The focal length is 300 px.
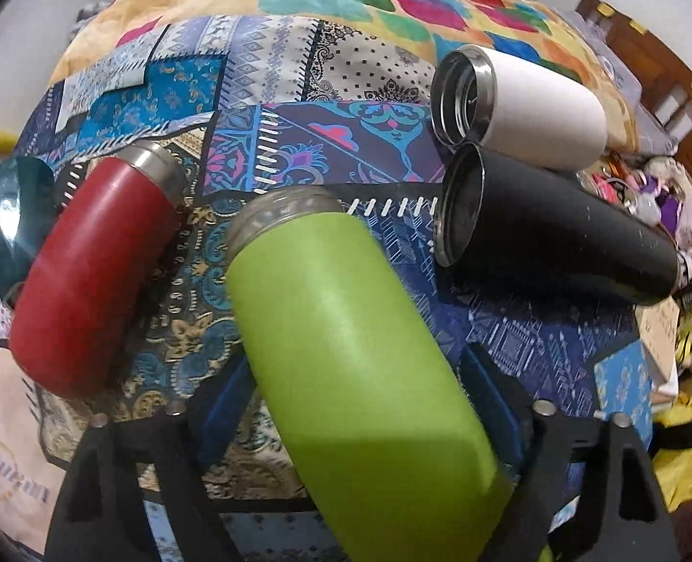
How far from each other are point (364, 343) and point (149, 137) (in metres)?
0.237

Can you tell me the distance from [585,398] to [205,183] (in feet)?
0.918

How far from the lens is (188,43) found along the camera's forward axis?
25.7 cm

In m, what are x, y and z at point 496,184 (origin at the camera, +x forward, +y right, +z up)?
(0.105, 0.061, 0.039)

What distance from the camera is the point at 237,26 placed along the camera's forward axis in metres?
0.268

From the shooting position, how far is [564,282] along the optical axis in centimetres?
12.7

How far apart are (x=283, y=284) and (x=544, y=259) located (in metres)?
0.114

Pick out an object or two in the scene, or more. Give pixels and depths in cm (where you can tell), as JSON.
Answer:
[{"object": "dark green cup", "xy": [12, 218]}, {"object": "black cup", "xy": [553, 241], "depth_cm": 11.0}, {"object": "lime-green cup", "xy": [356, 358], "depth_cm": 7.6}, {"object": "red cup", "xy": [93, 271]}, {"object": "patchwork bedspread", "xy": [283, 115], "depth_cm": 20.0}, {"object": "white cup", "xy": [520, 106], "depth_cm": 13.2}]

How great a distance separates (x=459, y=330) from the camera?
0.143 meters

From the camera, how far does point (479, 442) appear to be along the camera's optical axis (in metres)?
0.071

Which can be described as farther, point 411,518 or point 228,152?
point 228,152

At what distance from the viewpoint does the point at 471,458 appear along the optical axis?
6.7 cm

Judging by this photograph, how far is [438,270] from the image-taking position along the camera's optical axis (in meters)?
0.156

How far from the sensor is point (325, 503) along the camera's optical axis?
2.77 inches

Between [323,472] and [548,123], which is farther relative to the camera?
[548,123]

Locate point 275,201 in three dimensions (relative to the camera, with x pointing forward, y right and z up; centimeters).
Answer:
(9.7, -2.4, 2.7)

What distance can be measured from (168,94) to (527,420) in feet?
1.489
